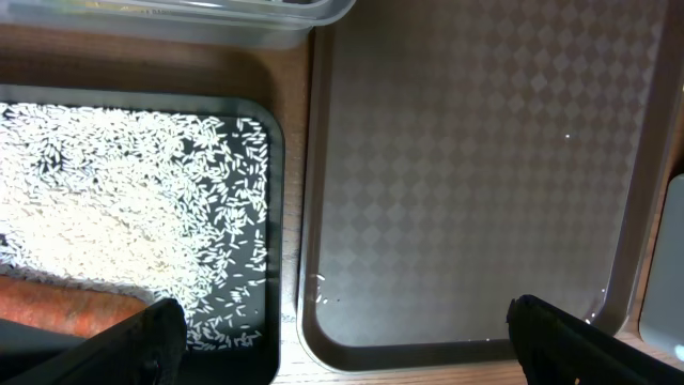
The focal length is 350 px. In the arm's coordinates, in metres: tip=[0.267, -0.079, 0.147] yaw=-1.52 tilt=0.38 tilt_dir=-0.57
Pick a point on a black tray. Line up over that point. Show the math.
Black tray: at (495, 105)
Going straight down, the gripper lands at: (293, 207)
Gap right in the picture ≈ 0.153 m
Gap up in the picture ≈ 0.075 m
Picture right, in the arm's axes = (cos(yaw), sin(yaw)) = (cos(-1.52), sin(-1.52)) = (0.051, -0.999)
Picture up, in the arm's axes = (-sin(yaw), cos(yaw)) = (0.999, 0.051)
Move = gap right × picture right + gap up × picture up = 0.153 × (0.051, -0.999) + 0.075 × (0.999, 0.051) = (0.083, -0.149) m
Target = tip + move = (0.267, -0.079) + (0.083, -0.149) = (0.350, -0.228) m
Length of the move = √(0.083² + (-0.149)²) = 0.171 m
Lined up before the move (within 0.02 m)? 0.171 ≥ 0.02, so no
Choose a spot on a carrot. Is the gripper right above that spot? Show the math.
Carrot: at (65, 310)
Going straight down, the gripper lands at: (293, 207)
Gap right in the picture ≈ -0.138 m
Gap up in the picture ≈ -0.055 m
Picture right, in the arm's axes = (cos(yaw), sin(yaw)) = (cos(-1.52), sin(-1.52)) = (0.051, -0.999)
Picture up, in the arm's axes = (-sin(yaw), cos(yaw)) = (0.999, 0.051)
Move = gap right × picture right + gap up × picture up = -0.138 × (0.051, -0.999) + (-0.055) × (0.999, 0.051) = (-0.062, 0.135) m
Target = tip + move = (0.267, -0.079) + (-0.062, 0.135) = (0.205, 0.056) m
Length of the move = √((-0.062)² + 0.135²) = 0.149 m
Lined up (within 0.02 m)? 0.149 ≥ 0.02, so no
